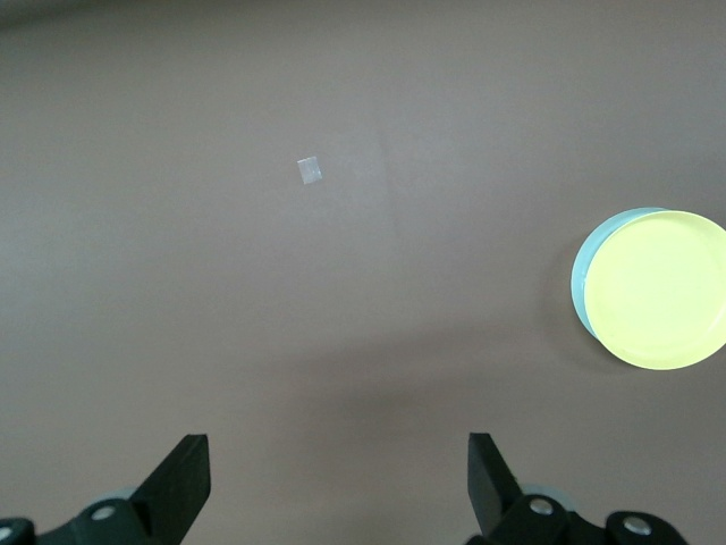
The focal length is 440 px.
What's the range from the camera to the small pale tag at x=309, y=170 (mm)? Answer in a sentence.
Looking through the camera, the small pale tag at x=309, y=170 is about 543 mm away.
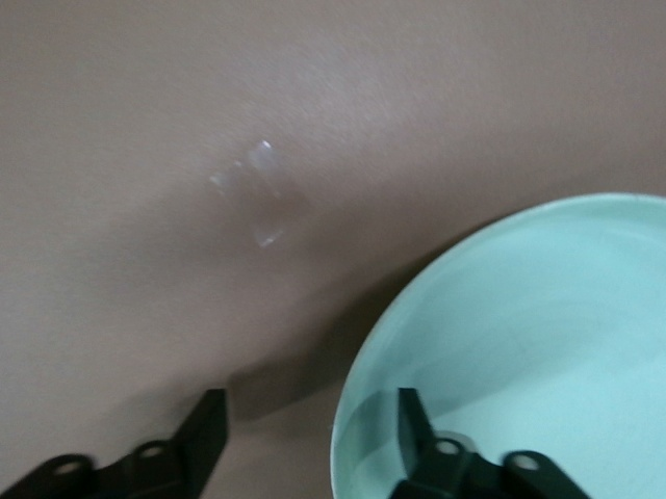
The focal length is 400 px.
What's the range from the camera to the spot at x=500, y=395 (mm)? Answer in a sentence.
Looking through the camera, the spot at x=500, y=395 is about 147 mm away.
